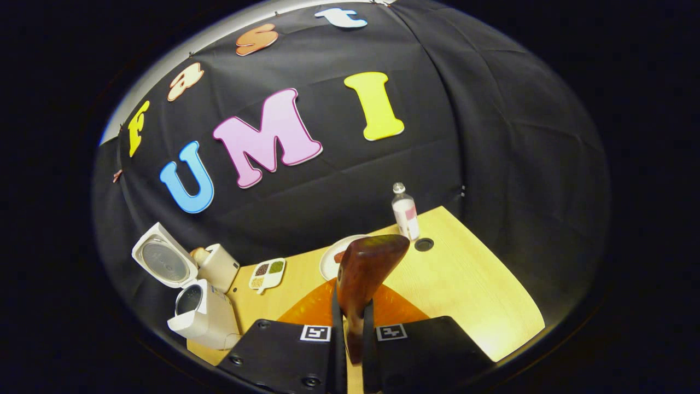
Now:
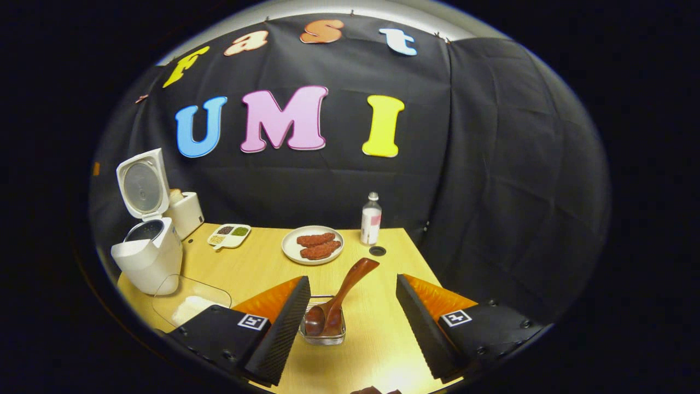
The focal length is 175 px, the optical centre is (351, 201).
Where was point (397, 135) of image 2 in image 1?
[395, 109]
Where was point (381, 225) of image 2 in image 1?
[418, 214]
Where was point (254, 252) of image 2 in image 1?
[296, 285]
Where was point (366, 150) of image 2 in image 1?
[369, 136]
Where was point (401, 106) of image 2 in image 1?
[384, 77]
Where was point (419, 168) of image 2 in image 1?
[433, 136]
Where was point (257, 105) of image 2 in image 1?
[231, 136]
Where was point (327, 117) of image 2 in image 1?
[311, 118]
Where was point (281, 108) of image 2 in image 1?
[257, 129]
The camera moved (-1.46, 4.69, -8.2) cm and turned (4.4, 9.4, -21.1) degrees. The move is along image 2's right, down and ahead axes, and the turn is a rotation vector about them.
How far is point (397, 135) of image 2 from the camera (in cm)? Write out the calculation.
Match in image 1: (395, 109)
Lens distortion: too large to triangulate
Depth ≈ 68.5 cm
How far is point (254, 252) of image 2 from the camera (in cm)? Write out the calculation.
Match in image 1: (296, 285)
Lens distortion: too large to triangulate
Depth ≈ 48.0 cm
